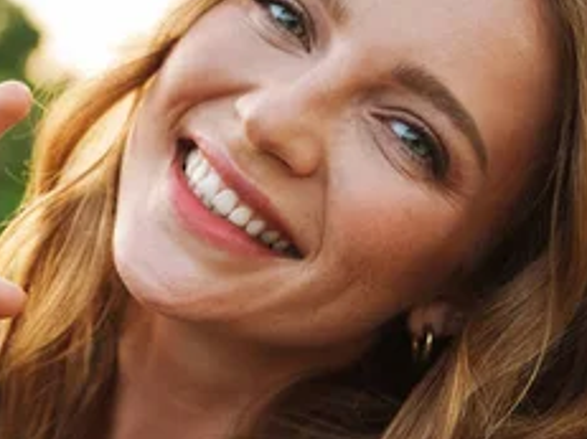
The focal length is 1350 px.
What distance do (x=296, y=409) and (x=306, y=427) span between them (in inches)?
2.1

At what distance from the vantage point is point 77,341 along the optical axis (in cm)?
229

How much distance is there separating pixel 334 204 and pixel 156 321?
1.47 ft

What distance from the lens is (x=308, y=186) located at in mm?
2022

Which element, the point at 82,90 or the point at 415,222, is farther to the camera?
the point at 82,90

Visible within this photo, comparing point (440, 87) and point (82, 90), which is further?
point (82, 90)

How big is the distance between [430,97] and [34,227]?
0.81 meters

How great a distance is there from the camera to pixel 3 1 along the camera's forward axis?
47626mm

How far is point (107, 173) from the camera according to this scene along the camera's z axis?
239cm

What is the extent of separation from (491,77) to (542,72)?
0.12 m

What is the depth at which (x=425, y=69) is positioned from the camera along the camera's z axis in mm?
2056

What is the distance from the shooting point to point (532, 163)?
226 cm

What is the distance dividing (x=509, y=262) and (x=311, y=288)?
469mm

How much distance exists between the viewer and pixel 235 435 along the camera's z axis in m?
2.26

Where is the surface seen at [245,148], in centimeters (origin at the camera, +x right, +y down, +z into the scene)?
(-7, -11, 202)

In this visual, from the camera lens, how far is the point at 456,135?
2103mm

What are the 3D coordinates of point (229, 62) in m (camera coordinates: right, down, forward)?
(-0.10, -0.24, 2.12)

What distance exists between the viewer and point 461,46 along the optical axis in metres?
2.07

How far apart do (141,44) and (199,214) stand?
1.65 feet

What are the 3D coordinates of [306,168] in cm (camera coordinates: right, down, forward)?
(2, -7, 200)
